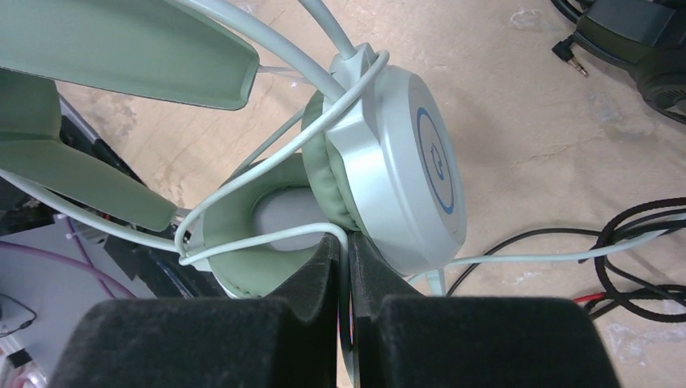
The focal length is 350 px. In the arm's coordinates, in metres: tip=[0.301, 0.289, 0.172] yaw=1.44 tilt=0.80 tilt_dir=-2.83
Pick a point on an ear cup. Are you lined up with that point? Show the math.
Ear cup: at (324, 169)
Going straight down, the gripper lands at: (425, 183)
Offset right in the picture ≈ -0.004 m
Offset up in the picture ≈ 0.030 m
Picture right, in the arm's axes = (cos(yaw), sin(yaw)) = (cos(1.44), sin(1.44)) = (0.130, 0.991)
Picture up, in the arm's axes = (-sin(yaw), cos(yaw)) = (-0.991, 0.130)
Move = offset right · picture right + offset up · picture up = -0.004 · (0.130, 0.991) + 0.030 · (-0.991, 0.130) = (-0.030, 0.000) m
Goal = tip + move = (0.301, 0.289) + (-0.030, 0.000) = (0.271, 0.289) m
Distance to move = √((-0.030)² + 0.000²) = 0.030 m
Lined up (within 0.02 m)? 0.030 ≥ 0.02, so no
